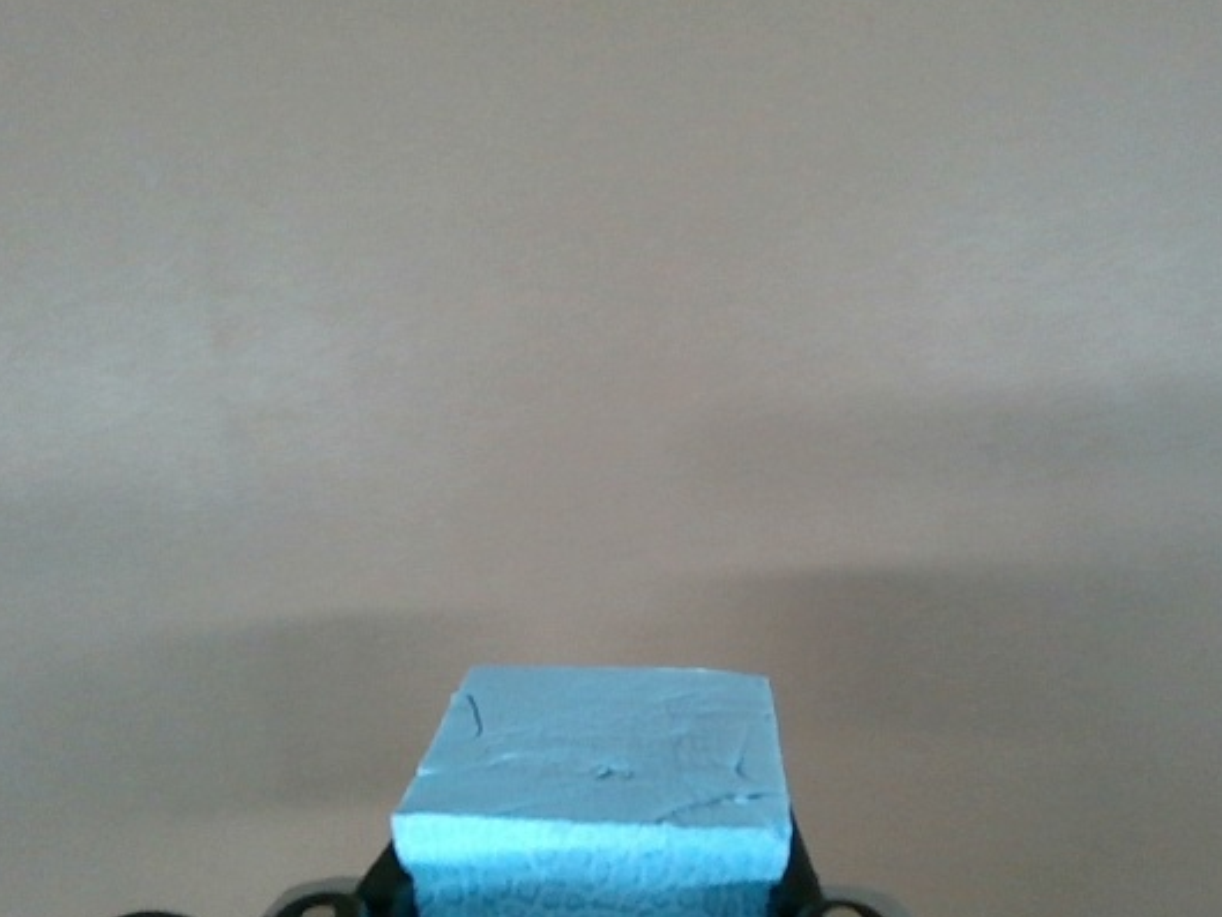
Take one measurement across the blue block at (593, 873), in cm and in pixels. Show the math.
True size ≈ 4.9 cm
Endpoints: (410, 873), (781, 873)
Size in the image = 781 - 410 = 371 px
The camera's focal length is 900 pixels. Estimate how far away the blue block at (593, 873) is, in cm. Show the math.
Depth = focal length × true size / size in the image = 900 × 4.9 / 371 = 11.9 cm
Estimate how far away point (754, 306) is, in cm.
32.7
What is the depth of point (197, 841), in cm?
34.4
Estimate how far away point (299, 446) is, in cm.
32.7
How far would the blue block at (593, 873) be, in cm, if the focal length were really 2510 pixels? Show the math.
Depth = focal length × true size / size in the image = 2510 × 4.9 / 371 = 33.2 cm
